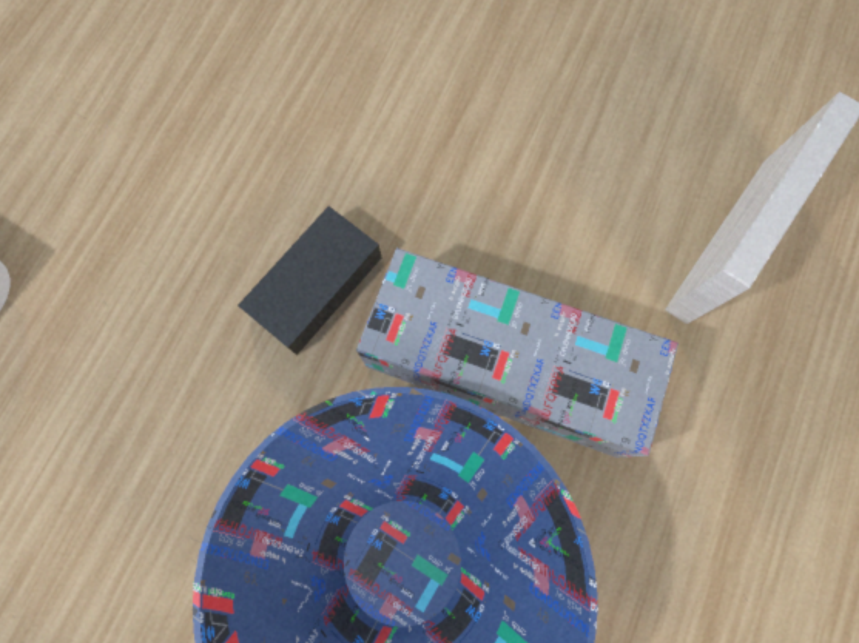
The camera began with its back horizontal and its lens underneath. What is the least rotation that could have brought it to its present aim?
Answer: 14 degrees
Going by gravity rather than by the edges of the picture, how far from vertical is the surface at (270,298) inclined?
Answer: 90 degrees
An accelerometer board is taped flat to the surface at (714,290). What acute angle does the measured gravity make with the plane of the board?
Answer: 0 degrees
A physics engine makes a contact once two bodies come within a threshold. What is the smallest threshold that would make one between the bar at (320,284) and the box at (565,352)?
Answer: 0.016 meters
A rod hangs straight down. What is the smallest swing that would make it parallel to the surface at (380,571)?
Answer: 90 degrees
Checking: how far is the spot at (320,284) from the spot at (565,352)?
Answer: 0.126 meters
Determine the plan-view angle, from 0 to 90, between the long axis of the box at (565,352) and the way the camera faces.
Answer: 69 degrees
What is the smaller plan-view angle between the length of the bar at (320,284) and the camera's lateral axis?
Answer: 51 degrees
